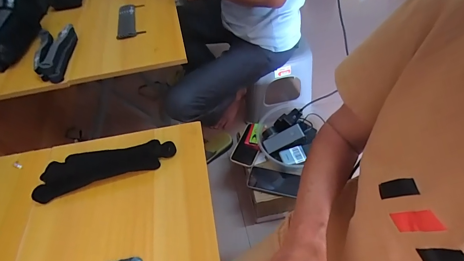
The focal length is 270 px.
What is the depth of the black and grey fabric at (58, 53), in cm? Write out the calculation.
Edge pixels: (68, 23), (56, 83)
Actual span ≈ 15.8 cm
Span in pixels = √((68 - 56)² + (83 - 23)²) = 61 px
Depth = focal length × actual span / span in pixels = 270 × 15.8 / 61 = 69.9 cm
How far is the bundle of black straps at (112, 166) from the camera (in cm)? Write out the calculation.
Edge pixels: (31, 192), (176, 148)
Actual span ≈ 27.4 cm
Span in pixels = √((176 - 31)² + (192 - 148)²) = 152 px
Depth = focal length × actual span / span in pixels = 270 × 27.4 / 152 = 48.7 cm
